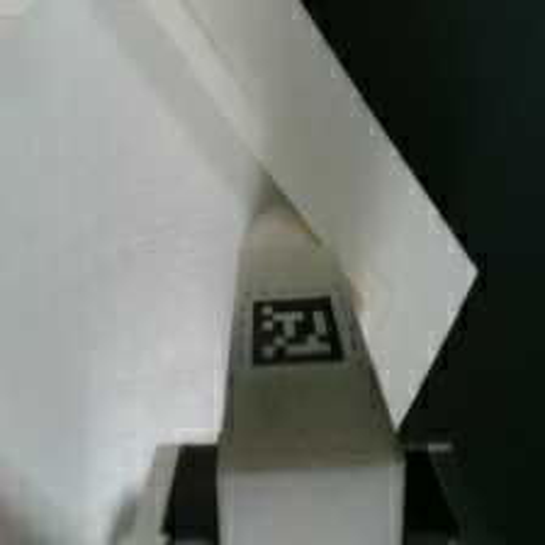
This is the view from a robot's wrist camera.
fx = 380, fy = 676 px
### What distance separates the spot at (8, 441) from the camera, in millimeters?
159

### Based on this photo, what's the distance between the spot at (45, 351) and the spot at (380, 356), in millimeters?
129

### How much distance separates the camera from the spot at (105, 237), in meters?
0.146

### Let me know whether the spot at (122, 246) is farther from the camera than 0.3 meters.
no

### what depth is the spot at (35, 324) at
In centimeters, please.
15.1

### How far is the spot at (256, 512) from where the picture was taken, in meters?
0.060

